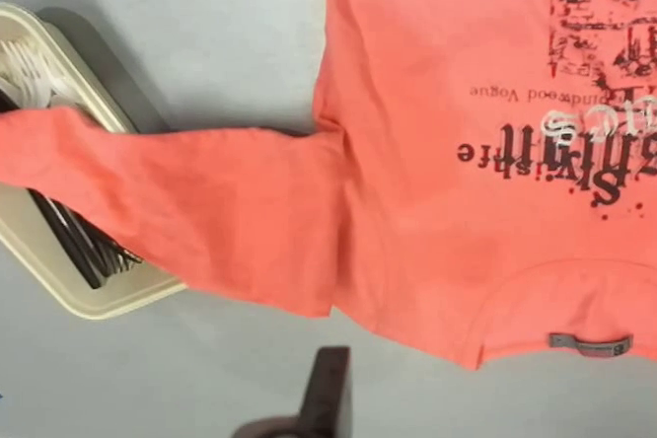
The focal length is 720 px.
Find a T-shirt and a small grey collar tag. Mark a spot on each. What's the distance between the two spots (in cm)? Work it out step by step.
T-shirt: at (648, 109), depth ≈ 45.5 cm
Small grey collar tag: at (613, 348), depth ≈ 57.5 cm
Difference in the image plane ≈ 16.2 cm
Depth difference = 57.5 − 45.5 = 12.0 cm
Straight-line distance = √(difference in the image plane² + depth difference²) = √(16.2² + 12.0²) = 20.2 cm
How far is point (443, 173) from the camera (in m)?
0.50
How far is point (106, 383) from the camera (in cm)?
72.2
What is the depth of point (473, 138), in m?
0.48
